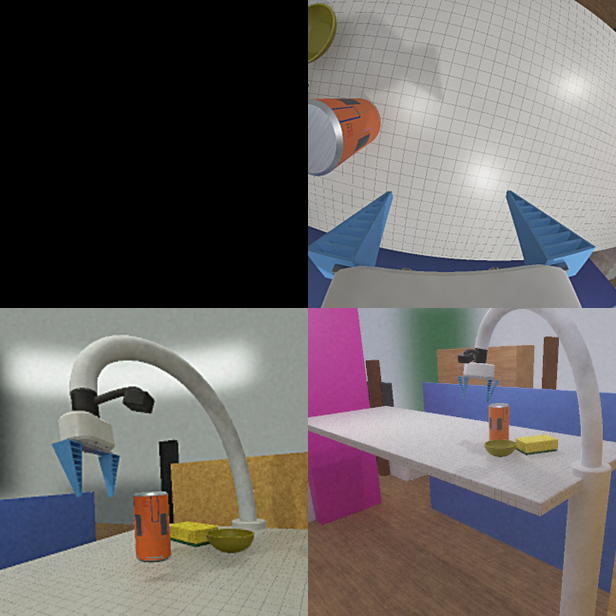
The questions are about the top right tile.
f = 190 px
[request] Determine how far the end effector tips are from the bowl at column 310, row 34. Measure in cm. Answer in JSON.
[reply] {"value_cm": 30.5}
